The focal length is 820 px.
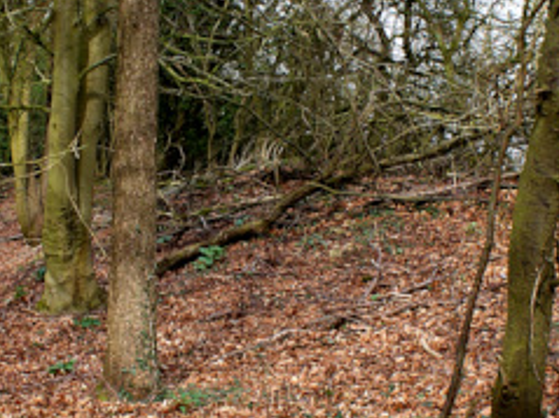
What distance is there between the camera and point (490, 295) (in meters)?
8.49

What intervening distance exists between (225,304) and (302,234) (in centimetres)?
259

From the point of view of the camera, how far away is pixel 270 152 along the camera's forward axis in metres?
13.0

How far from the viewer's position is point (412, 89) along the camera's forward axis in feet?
37.3

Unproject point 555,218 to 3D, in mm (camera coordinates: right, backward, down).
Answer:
(998, -2994, 36)

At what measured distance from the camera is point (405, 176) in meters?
13.4

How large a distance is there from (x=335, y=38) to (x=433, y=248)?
9.86ft

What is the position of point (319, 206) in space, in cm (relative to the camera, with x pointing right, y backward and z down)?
(61, -1267, -3)

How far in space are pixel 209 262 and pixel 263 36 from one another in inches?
134

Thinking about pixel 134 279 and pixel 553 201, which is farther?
pixel 134 279

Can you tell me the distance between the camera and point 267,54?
1278 centimetres

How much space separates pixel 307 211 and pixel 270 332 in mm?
4457

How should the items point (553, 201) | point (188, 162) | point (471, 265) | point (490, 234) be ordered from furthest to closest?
point (188, 162), point (471, 265), point (490, 234), point (553, 201)

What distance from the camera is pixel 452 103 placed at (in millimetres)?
10859

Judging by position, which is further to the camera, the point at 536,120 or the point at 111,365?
the point at 111,365

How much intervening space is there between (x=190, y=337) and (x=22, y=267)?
4.51 m

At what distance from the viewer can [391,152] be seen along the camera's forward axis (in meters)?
13.5

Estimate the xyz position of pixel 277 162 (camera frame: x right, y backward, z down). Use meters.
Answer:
(-0.04, -12.51, -0.70)

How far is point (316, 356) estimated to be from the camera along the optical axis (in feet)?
24.6

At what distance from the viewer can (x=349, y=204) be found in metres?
12.6

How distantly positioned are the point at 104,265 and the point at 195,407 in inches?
223

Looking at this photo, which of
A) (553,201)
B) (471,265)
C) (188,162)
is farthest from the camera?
(188,162)

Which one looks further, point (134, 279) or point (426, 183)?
point (426, 183)
